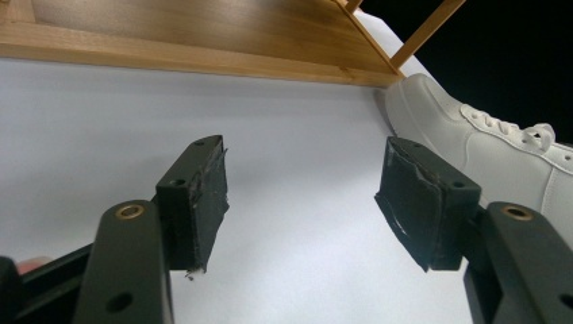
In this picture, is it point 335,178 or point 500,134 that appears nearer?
point 335,178

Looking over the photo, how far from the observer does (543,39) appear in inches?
30.09

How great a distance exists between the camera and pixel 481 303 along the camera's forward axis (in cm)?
6.7

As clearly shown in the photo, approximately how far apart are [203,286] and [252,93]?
16.1 centimetres

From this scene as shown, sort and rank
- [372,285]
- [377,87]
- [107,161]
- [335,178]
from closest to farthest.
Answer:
[107,161] < [372,285] < [335,178] < [377,87]

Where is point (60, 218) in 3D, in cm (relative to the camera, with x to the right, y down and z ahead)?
(-10.0, 2.5, 12.9)

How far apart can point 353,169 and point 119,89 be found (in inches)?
7.49

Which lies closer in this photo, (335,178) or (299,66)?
(335,178)

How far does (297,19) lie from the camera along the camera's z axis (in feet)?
1.25

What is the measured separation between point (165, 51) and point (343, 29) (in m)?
0.33

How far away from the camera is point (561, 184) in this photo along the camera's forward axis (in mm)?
268

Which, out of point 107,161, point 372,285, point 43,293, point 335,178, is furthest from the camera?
point 335,178

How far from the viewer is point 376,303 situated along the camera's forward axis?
0.19 m

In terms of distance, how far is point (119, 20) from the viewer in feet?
0.69

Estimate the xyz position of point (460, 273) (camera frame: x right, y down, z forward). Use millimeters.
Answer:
(152, 98, 256)

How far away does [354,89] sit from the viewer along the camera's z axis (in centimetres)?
35.9

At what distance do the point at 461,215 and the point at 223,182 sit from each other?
0.247 feet

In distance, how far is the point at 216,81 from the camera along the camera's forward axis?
0.24 m

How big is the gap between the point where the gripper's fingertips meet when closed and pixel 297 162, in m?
0.12

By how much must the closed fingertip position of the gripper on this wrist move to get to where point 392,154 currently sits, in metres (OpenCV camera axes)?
(0.032, 0.002, -0.007)

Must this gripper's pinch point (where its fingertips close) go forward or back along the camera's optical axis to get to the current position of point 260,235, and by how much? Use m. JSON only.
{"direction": "forward", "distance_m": 0.068}

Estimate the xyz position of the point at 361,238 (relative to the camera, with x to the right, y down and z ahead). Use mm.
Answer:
(56, 57, 218)

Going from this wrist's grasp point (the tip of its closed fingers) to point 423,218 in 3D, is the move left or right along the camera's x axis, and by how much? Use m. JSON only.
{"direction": "right", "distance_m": 0.036}

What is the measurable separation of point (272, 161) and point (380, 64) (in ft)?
1.03

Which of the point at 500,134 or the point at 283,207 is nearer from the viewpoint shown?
the point at 283,207

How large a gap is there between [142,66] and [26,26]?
0.06m

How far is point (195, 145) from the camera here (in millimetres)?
99
